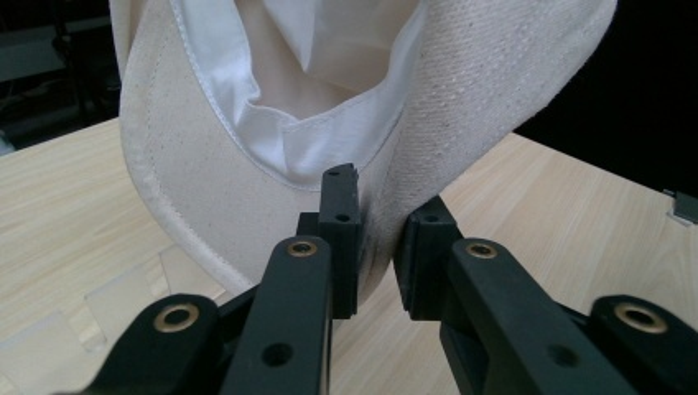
Prompt: Depth to the spot at pixel [257, 40], please. Answer in cm. Format: JSON
Response: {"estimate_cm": 16.9}

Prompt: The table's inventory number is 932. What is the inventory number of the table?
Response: 932

Prompt: Give me the range from the camera to the cap @ [204, 188]. Answer in cm. Format: JSON
Response: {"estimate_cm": 16.5}

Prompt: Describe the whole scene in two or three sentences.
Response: A black two-fingered gripper is holding a cream fabric item with a white inner band, which looks like a hat, above a light wood-grain tabletop. A few clear, flat, square-edged pieces lie on the table at the left. The background beyond the table is dark.

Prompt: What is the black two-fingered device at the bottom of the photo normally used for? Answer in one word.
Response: Gripping

